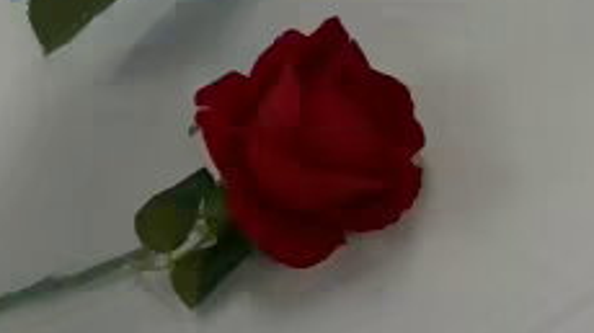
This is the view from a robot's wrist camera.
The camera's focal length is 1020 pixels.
Input: Split the photo with one vertical cut so the dark leaf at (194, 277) and the red flower at (316, 143) land in different parts: is the red flower at (316, 143) in the right or left part?
Output: right
Input: If the hand sits mid-frame, which side of it, left or right, has more room to spare because of the dark leaf?
Output: right
